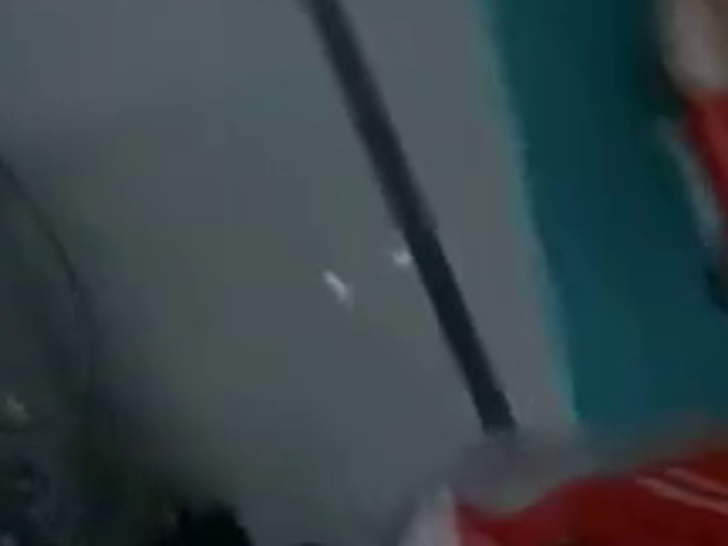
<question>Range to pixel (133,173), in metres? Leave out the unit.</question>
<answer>2.21</answer>
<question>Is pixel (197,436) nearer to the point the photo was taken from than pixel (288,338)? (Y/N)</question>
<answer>N</answer>
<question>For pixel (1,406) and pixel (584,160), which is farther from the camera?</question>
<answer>pixel (1,406)</answer>
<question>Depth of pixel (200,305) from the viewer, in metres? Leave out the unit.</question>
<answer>2.19</answer>
